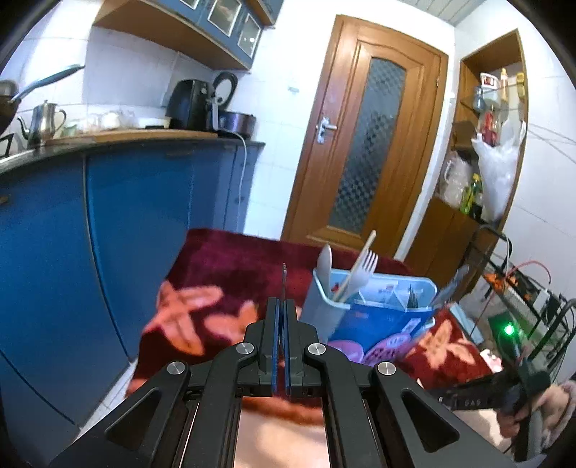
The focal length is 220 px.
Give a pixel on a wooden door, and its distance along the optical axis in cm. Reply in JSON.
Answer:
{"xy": [360, 144], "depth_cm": 128.1}

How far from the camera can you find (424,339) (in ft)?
1.09

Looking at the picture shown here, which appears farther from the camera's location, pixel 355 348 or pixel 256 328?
pixel 355 348

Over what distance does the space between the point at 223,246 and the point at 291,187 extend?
115.9cm

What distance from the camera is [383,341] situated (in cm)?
21.3

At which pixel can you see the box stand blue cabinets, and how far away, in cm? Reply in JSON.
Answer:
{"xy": [126, 215], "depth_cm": 50.1}

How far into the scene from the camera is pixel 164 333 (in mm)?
244

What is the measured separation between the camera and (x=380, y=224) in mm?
1469

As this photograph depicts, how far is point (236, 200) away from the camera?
134.3cm

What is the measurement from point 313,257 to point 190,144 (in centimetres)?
58.1

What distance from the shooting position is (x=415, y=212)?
136.9cm

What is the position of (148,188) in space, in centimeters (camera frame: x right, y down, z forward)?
(-39.9, -17.1, 55.7)

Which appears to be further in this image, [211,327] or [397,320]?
[211,327]

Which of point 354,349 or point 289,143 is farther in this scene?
point 289,143

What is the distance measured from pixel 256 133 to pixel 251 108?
191 mm

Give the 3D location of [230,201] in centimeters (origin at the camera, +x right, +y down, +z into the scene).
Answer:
(-30.6, -26.1, 124.6)

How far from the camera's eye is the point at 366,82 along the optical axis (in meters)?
1.09

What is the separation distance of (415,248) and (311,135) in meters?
1.00

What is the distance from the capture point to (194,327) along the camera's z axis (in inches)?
10.24
